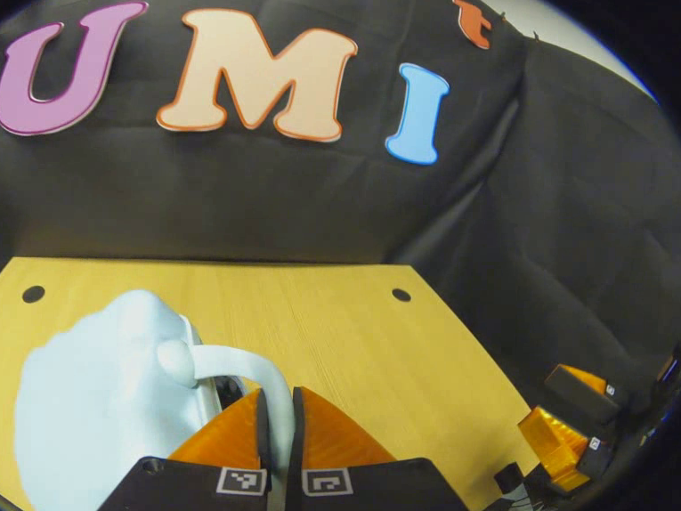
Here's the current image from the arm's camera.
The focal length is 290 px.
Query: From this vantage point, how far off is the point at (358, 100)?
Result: 512 millimetres.
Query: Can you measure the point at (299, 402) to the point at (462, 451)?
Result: 435 millimetres.
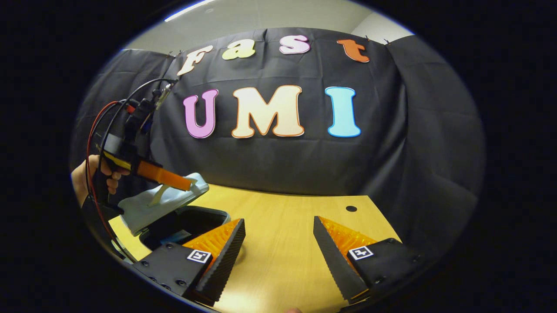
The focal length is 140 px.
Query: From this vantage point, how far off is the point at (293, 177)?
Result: 729 millimetres.
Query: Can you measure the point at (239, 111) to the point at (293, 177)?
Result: 498 millimetres.
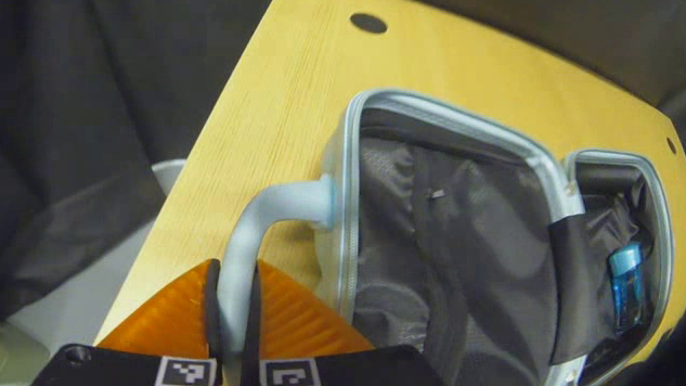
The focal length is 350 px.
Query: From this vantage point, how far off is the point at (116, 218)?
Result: 748 millimetres.
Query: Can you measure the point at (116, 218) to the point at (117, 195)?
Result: 71 millimetres.
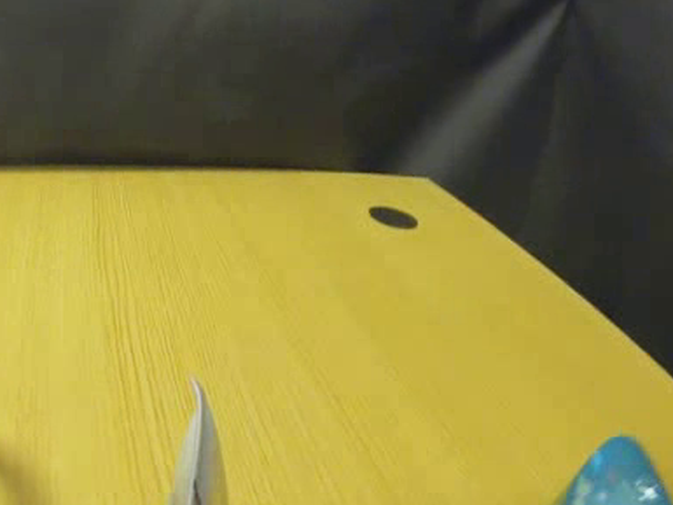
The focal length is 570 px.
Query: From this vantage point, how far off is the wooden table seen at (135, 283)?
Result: 377 millimetres.
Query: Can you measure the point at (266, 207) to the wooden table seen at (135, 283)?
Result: 204 millimetres.
